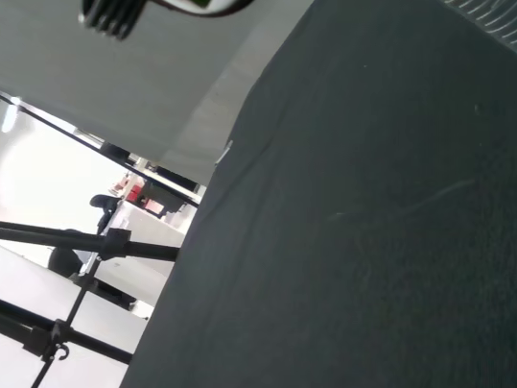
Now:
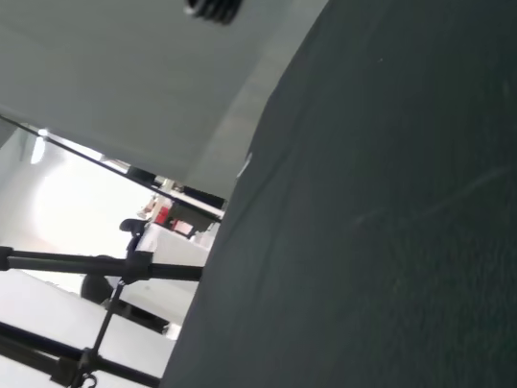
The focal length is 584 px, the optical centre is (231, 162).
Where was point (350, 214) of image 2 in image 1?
[329, 209]
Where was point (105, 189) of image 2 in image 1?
[76, 163]
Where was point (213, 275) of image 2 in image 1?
[189, 257]
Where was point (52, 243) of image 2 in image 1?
[19, 214]
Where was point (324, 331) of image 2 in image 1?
[299, 313]
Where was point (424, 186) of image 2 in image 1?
[398, 190]
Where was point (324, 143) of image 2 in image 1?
[306, 139]
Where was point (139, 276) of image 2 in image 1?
[116, 253]
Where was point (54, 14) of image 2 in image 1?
out of view
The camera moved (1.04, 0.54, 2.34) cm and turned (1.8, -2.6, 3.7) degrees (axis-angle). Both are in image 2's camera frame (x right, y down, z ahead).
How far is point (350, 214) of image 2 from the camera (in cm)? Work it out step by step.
Match in image 1: (329, 209)
Lens distortion: small
Without the rotation = (329, 209) rotated by (-1.8, 2.6, -3.7) degrees = (360, 221)
Disparity in x = 360 - 350 = 10 px
Pixels from centre = 360 - 231 = 129 px
Depth = (focal length * move right - pixels from centre * move ahead) / disparity = (584 * 1.04 - 129 * 2.34) / 10 = (607.36 - 301.86) / 10 = 305.5 / 10 = 30.6 cm
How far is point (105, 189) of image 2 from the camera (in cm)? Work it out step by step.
Match in image 1: (76, 163)
Lens distortion: small
Without the rotation = (76, 163) rotated by (-1.8, 2.6, -3.7) degrees = (105, 190)
Disparity in y = 190 - 189 = 1 px, too small to triangulate
Depth by eye ~ 662.2 cm
